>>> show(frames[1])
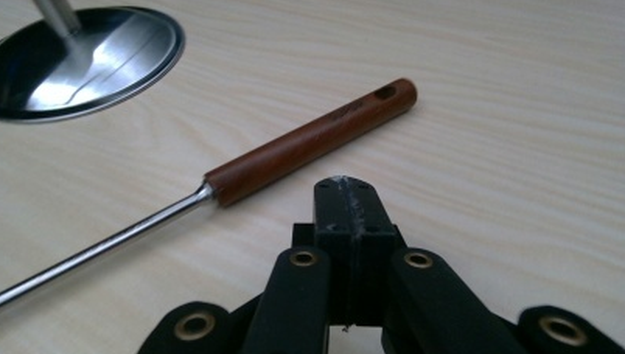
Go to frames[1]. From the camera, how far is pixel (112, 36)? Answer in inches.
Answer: 9.9
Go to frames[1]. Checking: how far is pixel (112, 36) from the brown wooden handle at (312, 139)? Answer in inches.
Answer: 7.7
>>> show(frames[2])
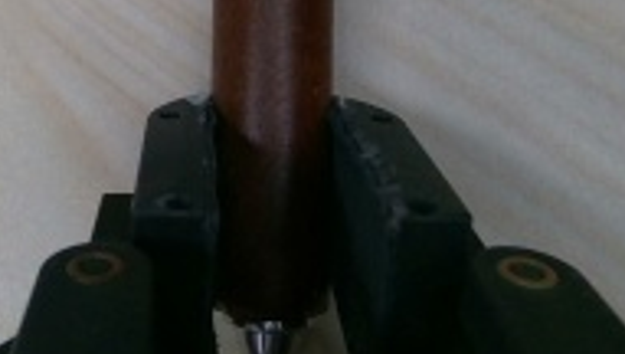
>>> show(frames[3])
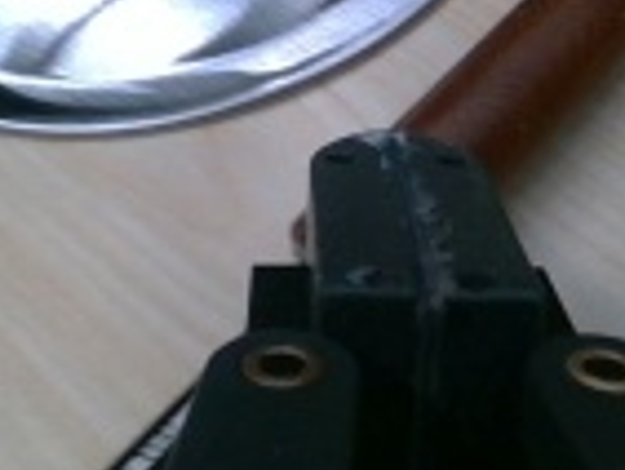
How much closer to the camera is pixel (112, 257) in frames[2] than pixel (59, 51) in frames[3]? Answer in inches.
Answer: 3.7
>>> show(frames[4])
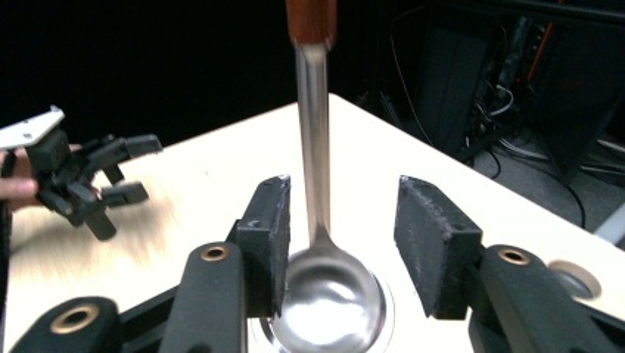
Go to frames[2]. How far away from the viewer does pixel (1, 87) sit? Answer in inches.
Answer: 4.4
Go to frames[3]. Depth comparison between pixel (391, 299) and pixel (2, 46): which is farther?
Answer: pixel (2, 46)
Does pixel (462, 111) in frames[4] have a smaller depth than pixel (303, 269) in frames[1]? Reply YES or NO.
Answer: NO
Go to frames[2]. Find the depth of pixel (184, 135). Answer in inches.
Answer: 3.3
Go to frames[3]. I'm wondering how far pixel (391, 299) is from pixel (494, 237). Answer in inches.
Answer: 0.5
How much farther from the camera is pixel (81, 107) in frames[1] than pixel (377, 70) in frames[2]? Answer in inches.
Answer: 3.6
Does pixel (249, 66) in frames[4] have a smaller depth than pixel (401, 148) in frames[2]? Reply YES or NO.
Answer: NO
